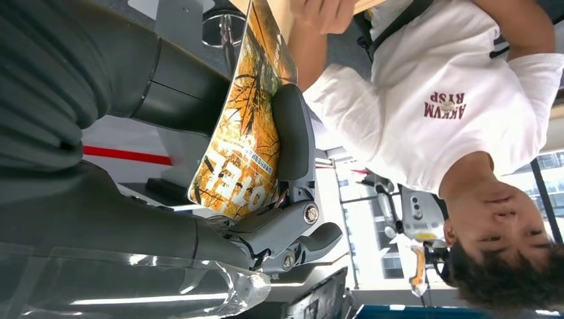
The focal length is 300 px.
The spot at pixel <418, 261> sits 1.83 m from the camera.
